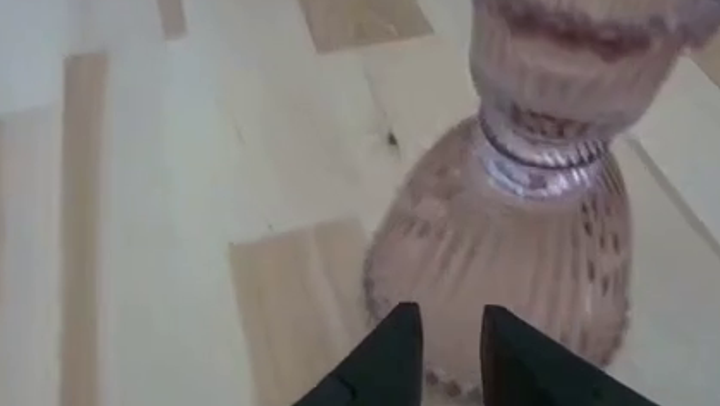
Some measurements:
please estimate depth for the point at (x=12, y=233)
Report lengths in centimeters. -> ~16.1 centimeters.
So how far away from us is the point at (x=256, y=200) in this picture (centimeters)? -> ~16.5 centimeters.
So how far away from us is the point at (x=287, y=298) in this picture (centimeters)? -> ~14.5 centimeters.
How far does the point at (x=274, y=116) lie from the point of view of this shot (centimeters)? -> ~18.6 centimeters.
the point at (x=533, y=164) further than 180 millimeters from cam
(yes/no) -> No.
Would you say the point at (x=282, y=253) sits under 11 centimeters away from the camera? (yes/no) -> No.
